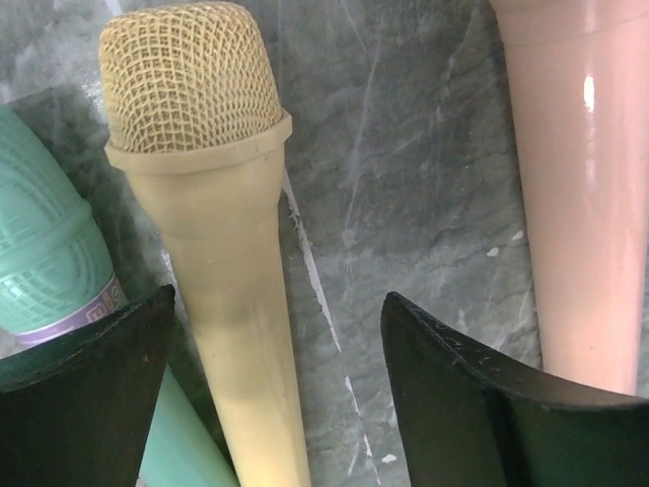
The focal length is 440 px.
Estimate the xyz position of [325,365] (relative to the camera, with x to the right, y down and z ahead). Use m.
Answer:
(0.000, 0.054, 0.194)

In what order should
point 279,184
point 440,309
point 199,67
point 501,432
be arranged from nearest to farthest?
point 501,432 < point 199,67 < point 279,184 < point 440,309

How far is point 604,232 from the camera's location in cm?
13.5

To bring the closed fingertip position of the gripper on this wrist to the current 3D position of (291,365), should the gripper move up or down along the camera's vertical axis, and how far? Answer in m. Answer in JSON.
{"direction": "down", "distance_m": 0.027}

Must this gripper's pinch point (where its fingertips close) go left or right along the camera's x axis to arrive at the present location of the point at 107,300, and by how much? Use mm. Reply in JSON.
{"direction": "left", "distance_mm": 55}

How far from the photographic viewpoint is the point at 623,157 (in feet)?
0.401

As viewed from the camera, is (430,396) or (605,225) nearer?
(430,396)

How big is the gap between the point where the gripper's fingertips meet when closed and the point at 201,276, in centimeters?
3.1

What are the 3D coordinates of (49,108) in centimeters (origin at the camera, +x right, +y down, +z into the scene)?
(-9.0, -4.4, 13.7)

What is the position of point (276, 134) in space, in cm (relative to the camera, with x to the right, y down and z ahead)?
(-1.2, -2.7, 10.9)

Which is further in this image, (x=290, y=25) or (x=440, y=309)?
(x=440, y=309)

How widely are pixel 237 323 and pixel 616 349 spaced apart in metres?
0.133

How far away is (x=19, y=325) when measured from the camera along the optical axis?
126 mm

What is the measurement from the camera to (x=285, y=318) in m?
0.150

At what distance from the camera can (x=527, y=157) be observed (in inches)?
5.30

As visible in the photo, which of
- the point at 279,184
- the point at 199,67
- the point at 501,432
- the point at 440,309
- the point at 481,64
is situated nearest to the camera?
the point at 501,432

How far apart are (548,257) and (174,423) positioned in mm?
149

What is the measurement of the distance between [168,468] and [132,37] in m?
0.160

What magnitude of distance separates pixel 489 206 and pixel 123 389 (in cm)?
13.5

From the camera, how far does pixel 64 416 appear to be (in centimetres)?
7.4

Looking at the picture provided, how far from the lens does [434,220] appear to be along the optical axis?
0.166m

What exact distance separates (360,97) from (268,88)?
1.75 inches

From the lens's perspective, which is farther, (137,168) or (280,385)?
(280,385)

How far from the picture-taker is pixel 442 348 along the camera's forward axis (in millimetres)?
96

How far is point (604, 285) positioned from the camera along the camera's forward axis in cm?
14.6

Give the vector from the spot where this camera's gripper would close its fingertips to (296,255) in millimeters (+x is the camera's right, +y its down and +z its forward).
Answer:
(5, -14, 20)
